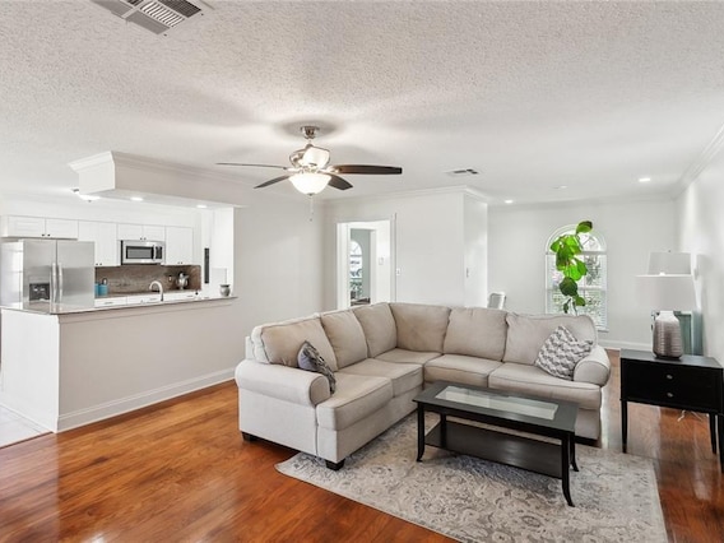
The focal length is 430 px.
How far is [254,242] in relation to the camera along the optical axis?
556 cm

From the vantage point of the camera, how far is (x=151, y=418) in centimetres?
388

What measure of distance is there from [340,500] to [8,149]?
12.9 feet

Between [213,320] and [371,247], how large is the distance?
437cm

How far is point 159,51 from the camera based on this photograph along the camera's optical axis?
195 centimetres

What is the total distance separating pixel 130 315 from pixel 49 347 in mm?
709

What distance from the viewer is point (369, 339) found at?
450cm

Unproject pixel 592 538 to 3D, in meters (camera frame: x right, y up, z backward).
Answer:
(1.20, -1.39, -2.28)

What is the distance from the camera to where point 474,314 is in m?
4.69

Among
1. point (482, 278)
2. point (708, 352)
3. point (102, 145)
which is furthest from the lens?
point (482, 278)

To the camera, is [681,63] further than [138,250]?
No

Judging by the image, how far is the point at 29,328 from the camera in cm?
389

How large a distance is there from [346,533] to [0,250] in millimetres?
6462

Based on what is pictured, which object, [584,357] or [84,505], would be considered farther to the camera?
[584,357]

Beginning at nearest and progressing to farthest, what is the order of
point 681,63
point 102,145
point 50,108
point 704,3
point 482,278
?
point 704,3 → point 681,63 → point 50,108 → point 102,145 → point 482,278

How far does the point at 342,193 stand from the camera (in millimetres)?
6169

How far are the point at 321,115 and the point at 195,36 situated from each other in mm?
1132

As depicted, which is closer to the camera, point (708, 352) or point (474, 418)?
point (474, 418)

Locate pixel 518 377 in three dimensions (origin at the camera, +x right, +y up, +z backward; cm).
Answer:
(132, -90, -367)

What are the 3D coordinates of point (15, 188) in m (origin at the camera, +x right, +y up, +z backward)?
(-4.56, 1.10, -5.43)

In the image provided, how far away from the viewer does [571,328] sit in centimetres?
409

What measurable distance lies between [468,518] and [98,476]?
242cm

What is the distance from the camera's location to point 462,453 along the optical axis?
2.93 m
